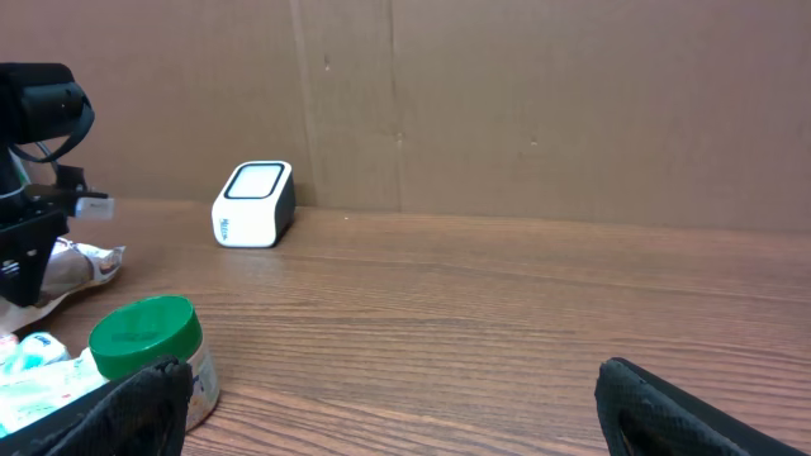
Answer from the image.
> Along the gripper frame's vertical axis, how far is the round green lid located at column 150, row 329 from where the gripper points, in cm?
Shift 10.8 cm down.
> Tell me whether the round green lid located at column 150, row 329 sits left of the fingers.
Yes.
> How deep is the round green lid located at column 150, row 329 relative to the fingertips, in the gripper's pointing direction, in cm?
14.9 cm more.
